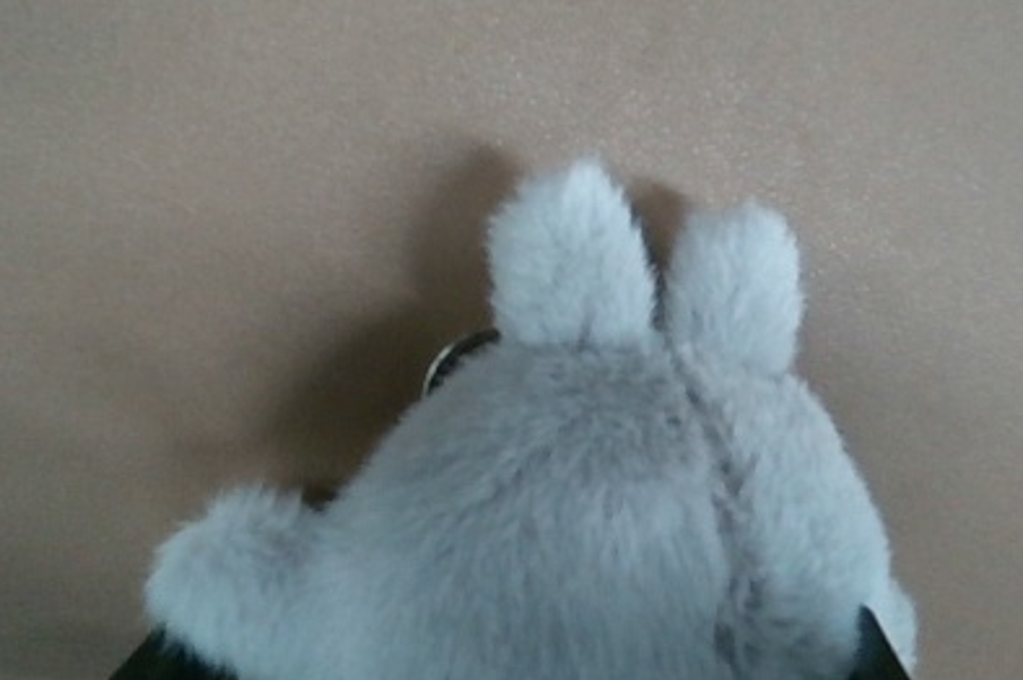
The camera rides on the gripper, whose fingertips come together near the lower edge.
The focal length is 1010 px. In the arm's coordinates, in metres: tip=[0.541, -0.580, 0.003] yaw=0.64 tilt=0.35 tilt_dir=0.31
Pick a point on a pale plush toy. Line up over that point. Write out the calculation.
Pale plush toy: pixel (554, 652)
Where the gripper would land: (524, 661)
Offset right in the picture ≈ -0.006 m (measured in the arm's xy plane; from this camera angle, the point appears right of the landing spot)
Offset up in the picture ≈ 0.026 m
Picture right, in the arm's axes = (cos(yaw), sin(yaw)) = (cos(0.64), sin(0.64)) = (0.802, 0.597)
Picture up, in the arm's axes = (-sin(yaw), cos(yaw)) = (-0.597, 0.802)
Move = offset right × picture right + offset up × picture up = -0.006 × (0.802, 0.597) + 0.026 × (-0.597, 0.802) = (-0.020, 0.017) m
Goal = tip + move = (0.541, -0.580) + (-0.020, 0.017) = (0.521, -0.563) m
Length of the move = √((-0.020)² + 0.017²) = 0.026 m
Lined up already (within 0.02 m)? 0.026 ≥ 0.02, so no
